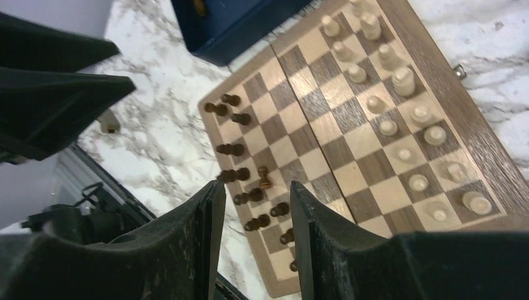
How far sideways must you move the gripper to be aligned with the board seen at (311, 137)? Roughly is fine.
Close to 6 centimetres right.
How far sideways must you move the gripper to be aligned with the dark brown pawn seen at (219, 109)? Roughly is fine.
Close to 6 centimetres left.
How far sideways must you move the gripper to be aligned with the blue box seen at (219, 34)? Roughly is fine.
Close to 5 centimetres left.
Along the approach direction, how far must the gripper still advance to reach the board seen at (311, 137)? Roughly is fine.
About 13 centimetres, forward only.
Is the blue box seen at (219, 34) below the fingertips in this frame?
Nope.
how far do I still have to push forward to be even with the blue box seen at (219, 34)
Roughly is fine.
Roughly 25 centimetres ahead of the tips.
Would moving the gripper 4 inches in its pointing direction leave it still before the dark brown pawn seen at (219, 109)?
yep
